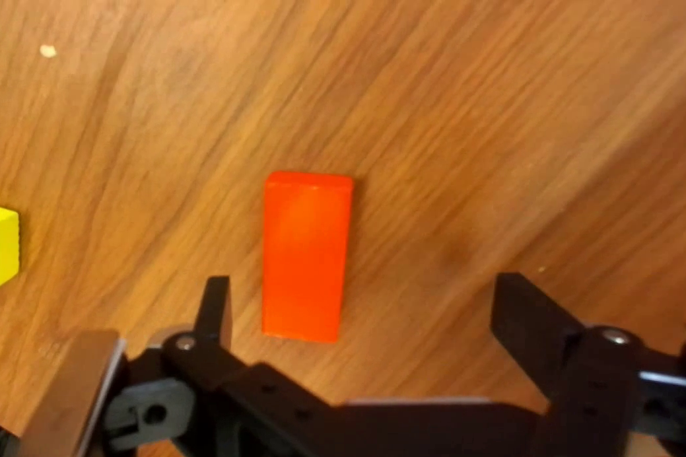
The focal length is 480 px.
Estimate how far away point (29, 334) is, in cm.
22.6
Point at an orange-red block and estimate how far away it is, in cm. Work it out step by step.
Position in the image: (306, 197)
Opposite edges: (263, 252), (345, 260)
Span in the image = sqrt((345 - 263)^2 + (260 - 252)^2) = 82 px
Real span ≈ 2.9 cm
Distance from the camera = focal length * real span / span in the image = 480 * 2.9 / 82 = 17.0 cm
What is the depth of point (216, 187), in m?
0.180
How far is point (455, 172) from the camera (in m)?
0.164
